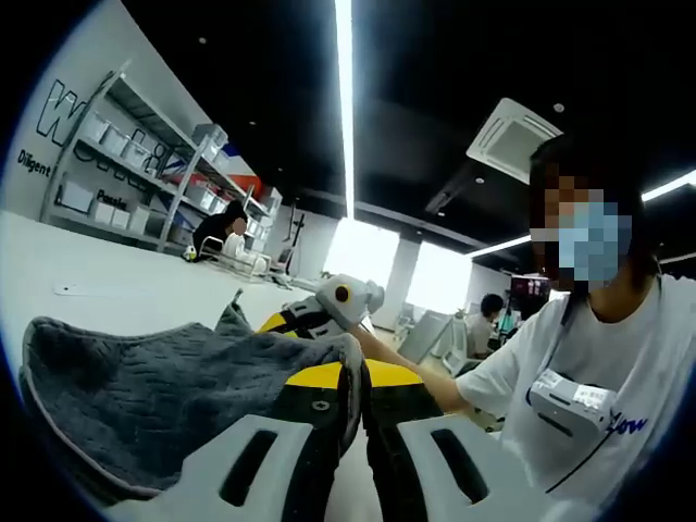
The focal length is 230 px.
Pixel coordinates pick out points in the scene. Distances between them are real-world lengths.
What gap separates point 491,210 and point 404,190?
67.60 inches

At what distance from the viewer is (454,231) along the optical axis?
16.393 feet

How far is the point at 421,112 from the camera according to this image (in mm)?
2081

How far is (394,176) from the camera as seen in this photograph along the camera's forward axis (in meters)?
3.728

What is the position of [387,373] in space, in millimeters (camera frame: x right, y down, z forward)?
(16, 50, 93)

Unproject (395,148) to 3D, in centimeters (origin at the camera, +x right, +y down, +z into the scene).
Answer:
(60.7, -157.1, 292.2)

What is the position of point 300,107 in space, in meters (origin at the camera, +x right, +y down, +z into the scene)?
(-0.651, -1.947, 2.403)

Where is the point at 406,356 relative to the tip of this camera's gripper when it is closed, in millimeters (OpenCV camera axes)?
(272, 425, 930)

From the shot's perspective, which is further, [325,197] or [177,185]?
[325,197]

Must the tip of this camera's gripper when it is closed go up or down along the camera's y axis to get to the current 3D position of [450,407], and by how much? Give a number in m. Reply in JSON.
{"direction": "down", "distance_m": 0.233}

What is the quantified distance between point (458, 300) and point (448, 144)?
4159mm

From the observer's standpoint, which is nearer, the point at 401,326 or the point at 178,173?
the point at 178,173

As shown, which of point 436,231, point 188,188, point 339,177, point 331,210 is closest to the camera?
point 188,188

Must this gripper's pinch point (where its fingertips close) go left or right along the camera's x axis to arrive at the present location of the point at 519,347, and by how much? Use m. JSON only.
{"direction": "right", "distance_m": 0.307}

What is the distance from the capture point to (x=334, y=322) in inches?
13.02

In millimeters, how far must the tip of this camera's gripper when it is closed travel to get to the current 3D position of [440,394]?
353

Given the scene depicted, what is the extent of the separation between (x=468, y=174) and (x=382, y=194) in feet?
6.380

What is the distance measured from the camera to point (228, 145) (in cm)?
340.9

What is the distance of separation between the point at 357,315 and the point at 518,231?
5.070 meters

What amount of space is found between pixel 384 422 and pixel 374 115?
2.936m

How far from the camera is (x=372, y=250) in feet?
19.772

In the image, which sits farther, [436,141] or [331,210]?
[331,210]

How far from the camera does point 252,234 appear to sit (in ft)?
14.747

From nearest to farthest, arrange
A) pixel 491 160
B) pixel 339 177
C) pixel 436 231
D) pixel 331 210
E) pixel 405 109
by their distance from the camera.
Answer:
pixel 491 160 < pixel 405 109 < pixel 339 177 < pixel 436 231 < pixel 331 210

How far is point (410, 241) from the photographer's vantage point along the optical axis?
19.378 ft

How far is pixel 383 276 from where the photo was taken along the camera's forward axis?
19.217ft

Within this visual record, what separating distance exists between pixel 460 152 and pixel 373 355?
2992 millimetres
